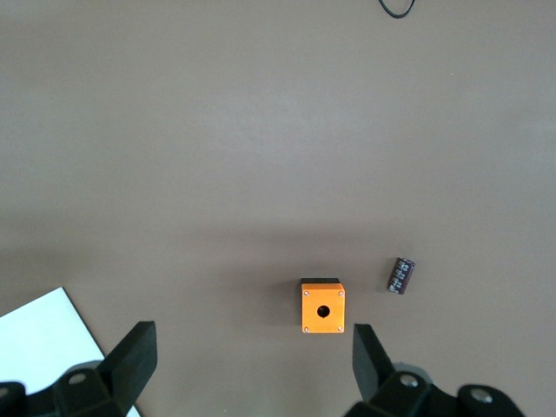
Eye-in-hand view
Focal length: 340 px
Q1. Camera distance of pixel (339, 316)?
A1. about 58.2 cm

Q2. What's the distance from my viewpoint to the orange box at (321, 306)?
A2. about 58.5 cm

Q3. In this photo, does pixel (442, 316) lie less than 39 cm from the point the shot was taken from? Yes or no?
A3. no

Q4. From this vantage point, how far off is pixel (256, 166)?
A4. about 60.9 cm

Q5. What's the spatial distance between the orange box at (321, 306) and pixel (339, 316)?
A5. about 3.5 cm

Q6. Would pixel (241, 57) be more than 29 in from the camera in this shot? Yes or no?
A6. no

